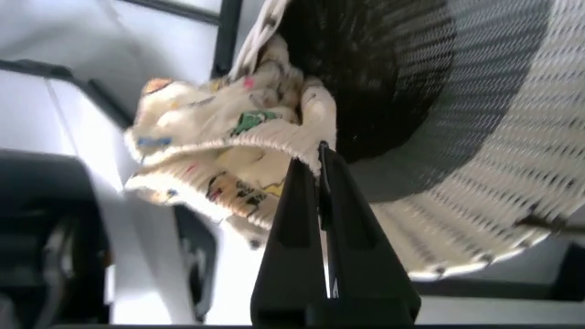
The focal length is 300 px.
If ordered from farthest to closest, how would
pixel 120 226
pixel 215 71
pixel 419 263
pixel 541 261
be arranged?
pixel 541 261 → pixel 215 71 → pixel 120 226 → pixel 419 263

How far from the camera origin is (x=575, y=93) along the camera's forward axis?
33.6 centimetres

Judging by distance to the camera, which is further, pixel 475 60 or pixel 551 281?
pixel 551 281

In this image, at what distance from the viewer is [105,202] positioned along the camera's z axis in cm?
39.6

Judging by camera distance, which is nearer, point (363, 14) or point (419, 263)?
point (419, 263)

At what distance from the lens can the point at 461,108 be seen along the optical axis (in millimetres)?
490

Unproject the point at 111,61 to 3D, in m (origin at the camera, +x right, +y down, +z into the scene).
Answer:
(-0.331, -0.189, 0.545)

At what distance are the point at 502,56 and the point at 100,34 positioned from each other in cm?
68.0

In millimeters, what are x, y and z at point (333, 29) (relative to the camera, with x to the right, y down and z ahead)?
(92, -283, 625)

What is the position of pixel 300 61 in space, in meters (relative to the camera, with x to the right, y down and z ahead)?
(0.023, -0.220, 0.639)

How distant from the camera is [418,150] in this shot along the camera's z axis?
19.90 inches

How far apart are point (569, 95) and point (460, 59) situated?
0.703ft

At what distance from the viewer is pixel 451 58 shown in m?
0.544

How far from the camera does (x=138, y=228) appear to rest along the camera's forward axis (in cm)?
41.6

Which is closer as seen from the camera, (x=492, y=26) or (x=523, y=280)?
(x=492, y=26)

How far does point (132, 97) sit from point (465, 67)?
61.7 centimetres

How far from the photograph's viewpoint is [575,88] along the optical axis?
0.339m

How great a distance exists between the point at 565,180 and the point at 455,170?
122 millimetres

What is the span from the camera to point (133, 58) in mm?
551

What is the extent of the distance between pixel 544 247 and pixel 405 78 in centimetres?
74.7

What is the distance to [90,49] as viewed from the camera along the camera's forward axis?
1.747 feet

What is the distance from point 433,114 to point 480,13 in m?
0.177

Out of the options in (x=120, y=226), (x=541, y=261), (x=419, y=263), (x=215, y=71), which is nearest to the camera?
(x=419, y=263)
